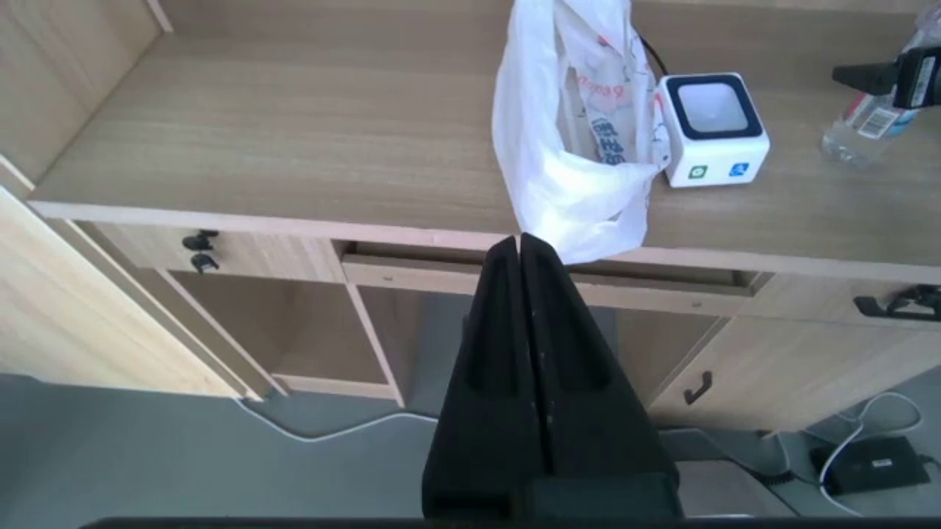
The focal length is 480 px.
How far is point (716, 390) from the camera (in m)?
0.852
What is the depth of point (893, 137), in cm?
52.4
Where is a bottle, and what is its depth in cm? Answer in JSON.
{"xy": [874, 122], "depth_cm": 52.0}
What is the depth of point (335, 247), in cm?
59.2
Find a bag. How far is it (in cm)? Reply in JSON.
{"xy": [580, 131], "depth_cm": 57.5}
